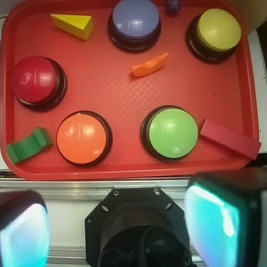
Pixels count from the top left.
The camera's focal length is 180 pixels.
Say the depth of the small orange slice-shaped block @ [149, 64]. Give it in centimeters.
28.1 cm
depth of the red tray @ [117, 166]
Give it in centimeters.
28.5 cm
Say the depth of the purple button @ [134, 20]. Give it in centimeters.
27.3 cm
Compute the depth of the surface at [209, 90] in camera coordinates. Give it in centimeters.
31.0 cm
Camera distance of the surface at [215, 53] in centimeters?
29.1 cm
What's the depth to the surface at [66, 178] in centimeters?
27.2 cm
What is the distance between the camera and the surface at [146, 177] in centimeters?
28.8 cm
